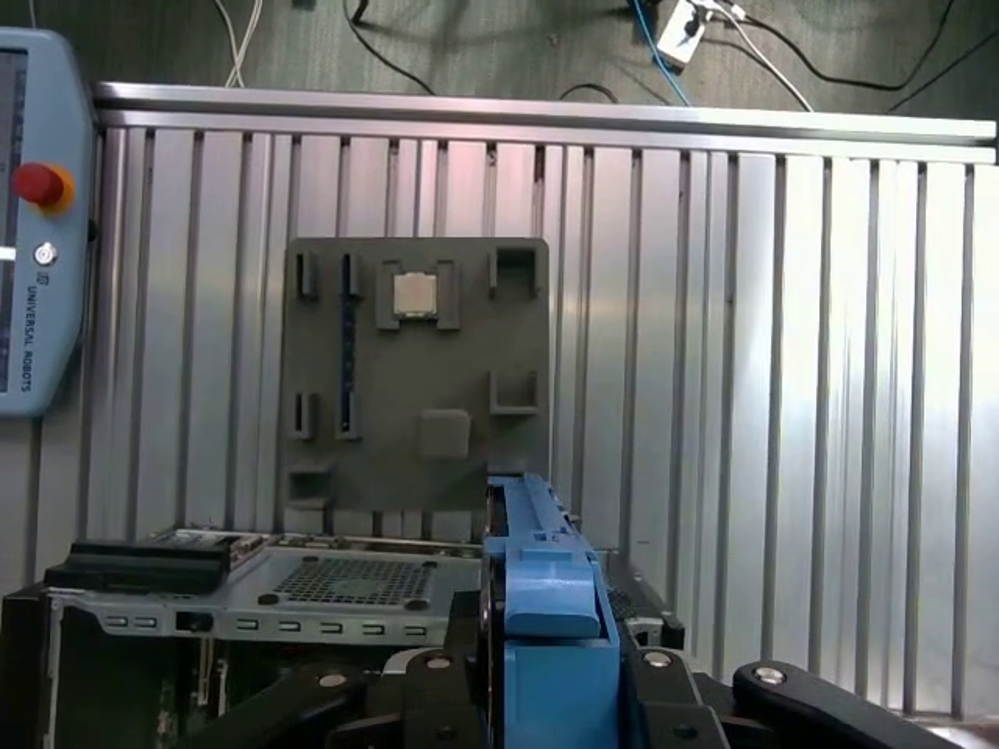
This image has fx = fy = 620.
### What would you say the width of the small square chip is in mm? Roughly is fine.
33 mm

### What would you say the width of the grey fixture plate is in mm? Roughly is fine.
212 mm

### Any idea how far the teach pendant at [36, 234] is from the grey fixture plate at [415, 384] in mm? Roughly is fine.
308 mm

